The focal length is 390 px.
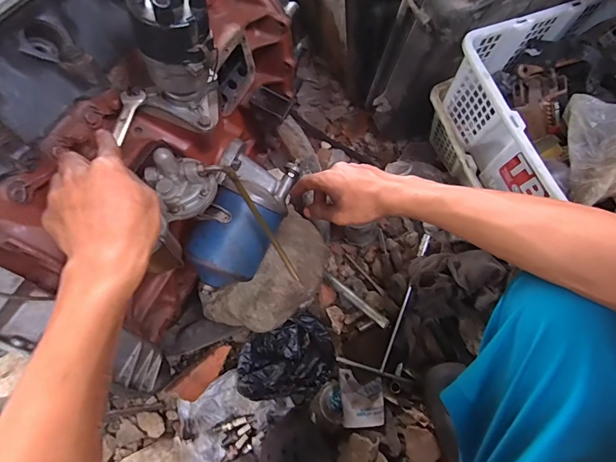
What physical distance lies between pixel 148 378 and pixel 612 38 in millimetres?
963

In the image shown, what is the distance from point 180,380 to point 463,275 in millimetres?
564

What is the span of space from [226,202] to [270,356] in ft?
1.148

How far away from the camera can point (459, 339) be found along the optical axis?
2.395ft

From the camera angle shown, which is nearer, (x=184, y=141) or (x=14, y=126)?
(x=14, y=126)

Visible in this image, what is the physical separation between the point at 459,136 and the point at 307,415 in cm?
58.1

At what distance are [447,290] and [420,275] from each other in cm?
5.7

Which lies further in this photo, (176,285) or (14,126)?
(176,285)

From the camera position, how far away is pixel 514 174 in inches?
23.54

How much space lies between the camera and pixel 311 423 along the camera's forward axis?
0.693 meters

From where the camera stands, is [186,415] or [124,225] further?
[186,415]

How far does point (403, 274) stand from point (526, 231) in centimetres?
45.9

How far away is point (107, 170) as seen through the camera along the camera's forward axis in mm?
332

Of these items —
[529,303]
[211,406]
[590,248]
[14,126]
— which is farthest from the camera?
[211,406]

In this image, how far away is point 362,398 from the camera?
0.710m

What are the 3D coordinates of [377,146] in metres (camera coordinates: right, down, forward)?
(0.171, -0.205, 0.929)

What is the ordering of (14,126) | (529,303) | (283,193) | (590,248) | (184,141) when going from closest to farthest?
(590,248)
(529,303)
(14,126)
(184,141)
(283,193)

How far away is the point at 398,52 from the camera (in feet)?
2.245

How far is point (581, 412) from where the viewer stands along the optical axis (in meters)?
0.322

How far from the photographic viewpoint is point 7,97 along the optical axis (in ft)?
1.258

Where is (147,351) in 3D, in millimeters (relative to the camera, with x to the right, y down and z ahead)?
(-223, 169, 563)

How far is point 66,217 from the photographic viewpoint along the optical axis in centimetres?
31.8

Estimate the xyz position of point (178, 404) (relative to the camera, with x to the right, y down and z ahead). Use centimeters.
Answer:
(-24.4, 33.1, 76.3)
